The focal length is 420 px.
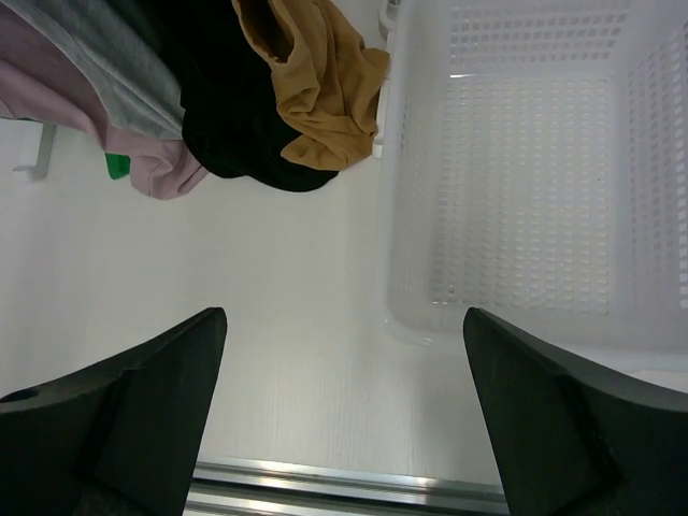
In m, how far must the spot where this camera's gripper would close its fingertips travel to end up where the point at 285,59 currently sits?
0.259

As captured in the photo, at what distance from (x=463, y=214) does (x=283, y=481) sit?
34.4 centimetres

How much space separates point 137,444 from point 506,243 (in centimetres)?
41.0

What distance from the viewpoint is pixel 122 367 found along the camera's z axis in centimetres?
9.2

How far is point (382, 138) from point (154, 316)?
346 millimetres

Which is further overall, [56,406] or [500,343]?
[500,343]

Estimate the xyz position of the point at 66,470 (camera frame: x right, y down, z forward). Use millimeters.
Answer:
(-45, 33, 66)

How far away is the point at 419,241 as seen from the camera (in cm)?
43.7

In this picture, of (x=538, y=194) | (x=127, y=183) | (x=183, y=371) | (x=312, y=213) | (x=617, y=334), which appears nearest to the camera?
(x=183, y=371)

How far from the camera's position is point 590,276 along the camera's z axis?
41.3cm

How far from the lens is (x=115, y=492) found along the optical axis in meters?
0.080

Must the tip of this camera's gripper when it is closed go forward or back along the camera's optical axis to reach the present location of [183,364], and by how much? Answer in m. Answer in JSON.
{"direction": "back", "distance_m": 0.037}

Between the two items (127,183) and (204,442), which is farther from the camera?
(127,183)

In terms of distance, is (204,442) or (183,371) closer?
(183,371)

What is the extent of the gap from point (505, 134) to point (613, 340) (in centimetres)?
23.7

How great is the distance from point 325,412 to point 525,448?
1.219 ft

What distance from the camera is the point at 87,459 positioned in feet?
0.235

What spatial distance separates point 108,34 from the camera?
1.280 feet

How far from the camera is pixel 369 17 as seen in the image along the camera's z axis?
0.529 meters

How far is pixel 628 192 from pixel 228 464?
50.6cm

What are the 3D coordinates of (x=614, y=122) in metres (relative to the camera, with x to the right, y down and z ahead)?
(0.279, -0.148, 0.437)

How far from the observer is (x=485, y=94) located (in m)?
0.471

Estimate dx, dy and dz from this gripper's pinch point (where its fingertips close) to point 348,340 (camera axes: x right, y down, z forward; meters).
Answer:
(0.002, 0.065, 0.308)

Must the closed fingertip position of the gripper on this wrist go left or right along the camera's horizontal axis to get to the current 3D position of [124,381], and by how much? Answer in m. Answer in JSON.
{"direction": "left", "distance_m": 0.044}

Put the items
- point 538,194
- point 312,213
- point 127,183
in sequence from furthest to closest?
point 127,183 → point 312,213 → point 538,194

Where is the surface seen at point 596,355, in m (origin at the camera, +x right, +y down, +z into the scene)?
(0.189, 0.071, 0.318)

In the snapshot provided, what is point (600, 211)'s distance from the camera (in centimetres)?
42.2
